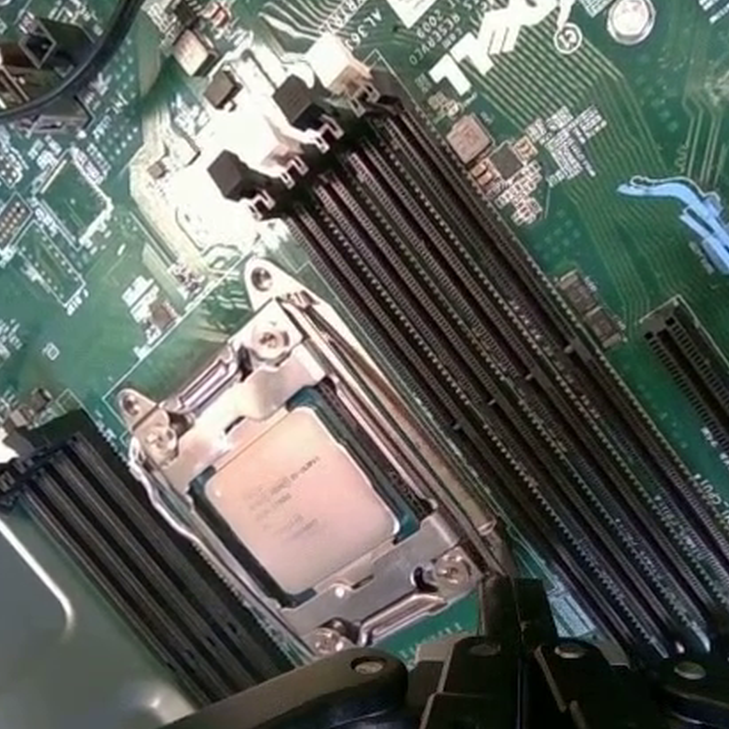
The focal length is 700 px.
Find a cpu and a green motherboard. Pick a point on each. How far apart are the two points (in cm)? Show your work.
Cpu: pixel (302, 504), depth ≈ 17.2 cm
Green motherboard: pixel (635, 208), depth ≈ 13.5 cm
Gap in the image plane ≈ 9.6 cm
Depth gap = 17.2 - 13.5 = 3.7 cm
Distance = sqrt(gap in the image plane^2 + depth gap^2) = sqrt(9.6^2 + 3.7^2) = 10.3 cm
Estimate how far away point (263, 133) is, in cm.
13.2
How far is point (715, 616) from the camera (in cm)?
15.4
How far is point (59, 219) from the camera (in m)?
0.17
